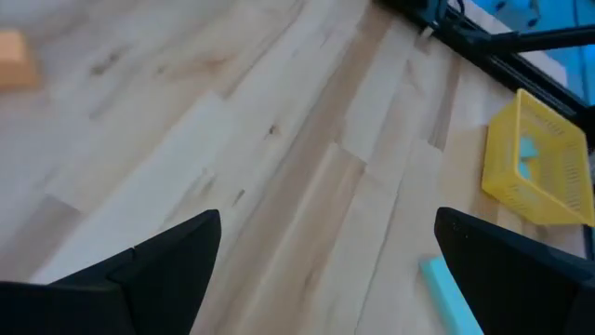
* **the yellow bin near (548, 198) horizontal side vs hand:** Right
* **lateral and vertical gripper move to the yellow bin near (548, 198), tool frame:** Right 0.26 metres and down 0.08 metres
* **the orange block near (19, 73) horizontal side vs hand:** Left
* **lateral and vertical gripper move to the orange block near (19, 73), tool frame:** Left 0.22 metres and up 0.05 metres
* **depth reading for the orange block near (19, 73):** 0.22 metres
